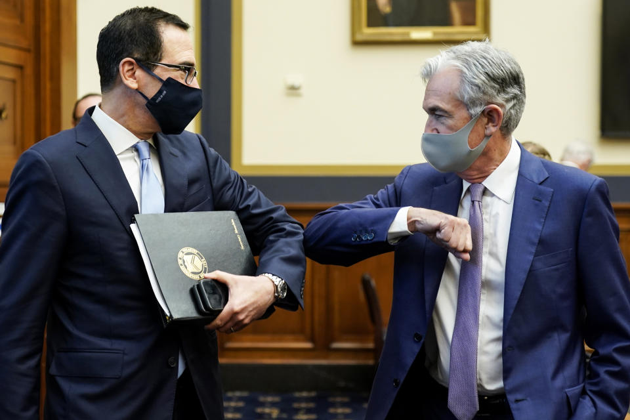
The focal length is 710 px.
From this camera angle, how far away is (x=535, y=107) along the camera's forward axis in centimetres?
564

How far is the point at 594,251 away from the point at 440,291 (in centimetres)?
41

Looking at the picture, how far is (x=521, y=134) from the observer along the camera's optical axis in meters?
5.65

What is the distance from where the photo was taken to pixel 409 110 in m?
5.69

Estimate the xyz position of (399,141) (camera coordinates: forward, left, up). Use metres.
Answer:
(5.70, -0.68, 0.55)

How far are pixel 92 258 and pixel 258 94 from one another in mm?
4100

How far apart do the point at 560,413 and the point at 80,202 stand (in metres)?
1.31

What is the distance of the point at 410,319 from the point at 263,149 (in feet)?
12.9

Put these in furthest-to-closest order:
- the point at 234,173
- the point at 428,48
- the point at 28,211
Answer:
1. the point at 428,48
2. the point at 234,173
3. the point at 28,211

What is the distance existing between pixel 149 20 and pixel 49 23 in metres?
2.52

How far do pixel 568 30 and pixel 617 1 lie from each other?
1.35ft

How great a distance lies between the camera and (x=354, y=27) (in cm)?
561

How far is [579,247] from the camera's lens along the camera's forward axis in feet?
5.98

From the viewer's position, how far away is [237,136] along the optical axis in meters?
5.70

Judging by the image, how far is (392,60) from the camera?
5672mm

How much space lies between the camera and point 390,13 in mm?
5598

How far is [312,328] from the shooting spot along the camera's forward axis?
559cm

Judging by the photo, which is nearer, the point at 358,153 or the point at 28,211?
the point at 28,211

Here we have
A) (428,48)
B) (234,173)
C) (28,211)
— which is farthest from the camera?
(428,48)

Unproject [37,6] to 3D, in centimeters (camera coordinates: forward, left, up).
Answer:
(399, 156, 114)

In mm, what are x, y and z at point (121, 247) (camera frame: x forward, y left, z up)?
(1771, 481, -92)

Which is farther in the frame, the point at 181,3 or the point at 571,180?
the point at 181,3

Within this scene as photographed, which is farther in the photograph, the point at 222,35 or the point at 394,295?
the point at 222,35
